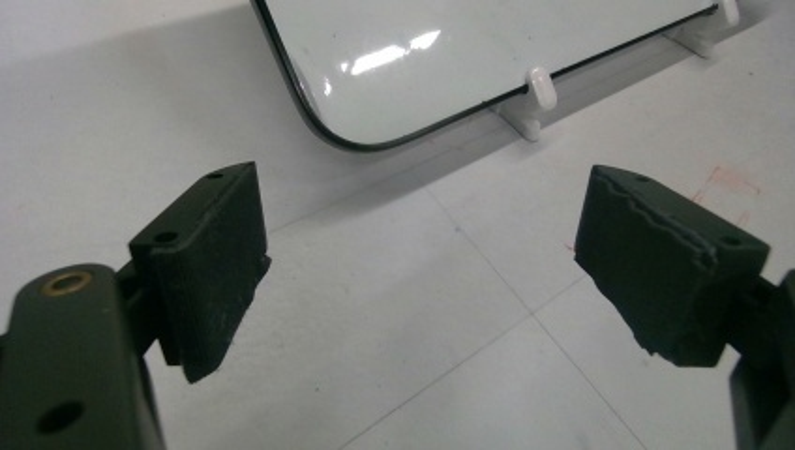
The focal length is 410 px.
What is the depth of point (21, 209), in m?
0.181
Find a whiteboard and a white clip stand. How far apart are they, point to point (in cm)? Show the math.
Whiteboard: at (396, 66), depth ≈ 17.8 cm
White clip stand: at (520, 109), depth ≈ 21.8 cm
Difference in the image plane ≈ 6.7 cm
Depth difference = 21.8 − 17.8 = 4.0 cm
Straight-line distance = √(difference in the image plane² + depth difference²) = √(6.7² + 4.0²) = 7.8 cm
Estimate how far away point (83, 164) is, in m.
0.198
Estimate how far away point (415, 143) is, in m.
0.222
